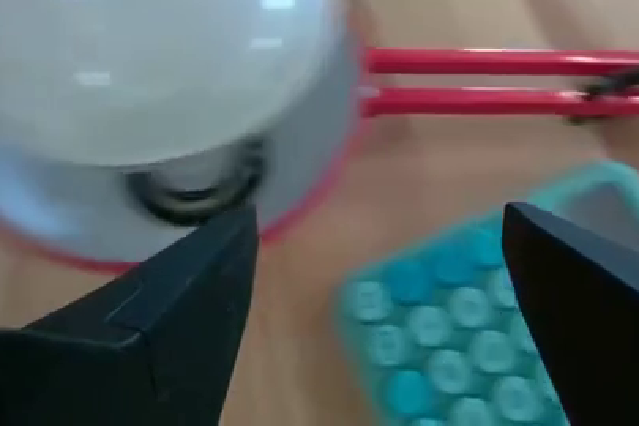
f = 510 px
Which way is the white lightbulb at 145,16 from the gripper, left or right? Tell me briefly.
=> That's left.
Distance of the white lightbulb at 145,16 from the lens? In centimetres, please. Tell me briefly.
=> Looks like 11.7 cm.
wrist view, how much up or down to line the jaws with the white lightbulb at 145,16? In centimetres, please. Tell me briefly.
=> Jog 4.2 cm up.
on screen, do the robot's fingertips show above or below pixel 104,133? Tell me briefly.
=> The robot's fingertips appear below pixel 104,133 in the camera image.
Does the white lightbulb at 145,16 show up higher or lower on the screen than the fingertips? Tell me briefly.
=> In the shot, the white lightbulb at 145,16 appears higher than the fingertips.
